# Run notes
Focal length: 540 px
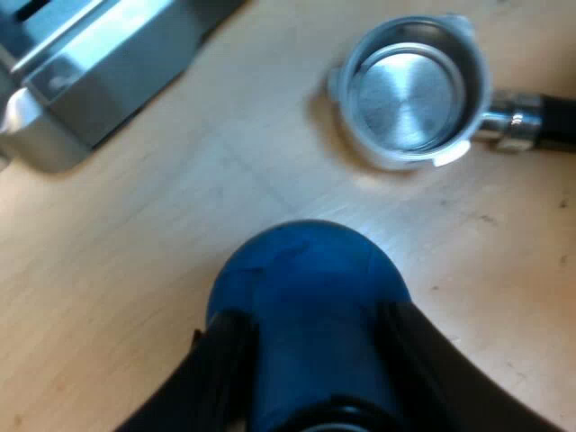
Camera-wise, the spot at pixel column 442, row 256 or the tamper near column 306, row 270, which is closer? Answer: The tamper near column 306, row 270.
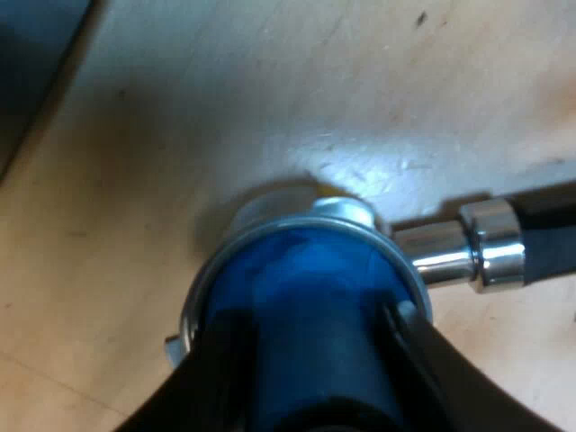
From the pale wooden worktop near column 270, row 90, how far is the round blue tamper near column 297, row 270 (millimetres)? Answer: 68 mm.
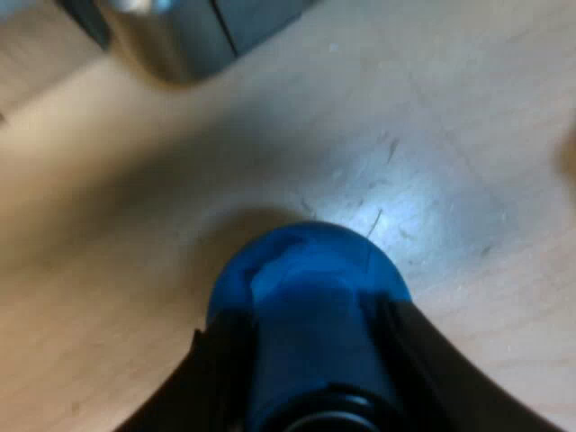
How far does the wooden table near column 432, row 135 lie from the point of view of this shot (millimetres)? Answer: 180 mm.
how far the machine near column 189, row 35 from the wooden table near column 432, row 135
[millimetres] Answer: 85 mm.
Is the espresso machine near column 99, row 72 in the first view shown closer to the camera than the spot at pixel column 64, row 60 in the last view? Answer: No.
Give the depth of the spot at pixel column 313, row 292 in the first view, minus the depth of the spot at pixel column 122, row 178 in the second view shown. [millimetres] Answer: -49 mm.
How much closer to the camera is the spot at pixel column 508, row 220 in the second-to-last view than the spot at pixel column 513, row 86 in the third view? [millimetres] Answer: 36 mm.
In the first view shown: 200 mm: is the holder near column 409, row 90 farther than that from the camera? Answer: Yes.
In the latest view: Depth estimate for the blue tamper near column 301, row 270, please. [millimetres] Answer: 119 mm.
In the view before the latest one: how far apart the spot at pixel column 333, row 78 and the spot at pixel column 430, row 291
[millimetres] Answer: 72 mm.
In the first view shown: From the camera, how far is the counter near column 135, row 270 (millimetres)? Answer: 249 mm.
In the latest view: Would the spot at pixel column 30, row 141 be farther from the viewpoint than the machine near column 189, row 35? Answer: Yes.
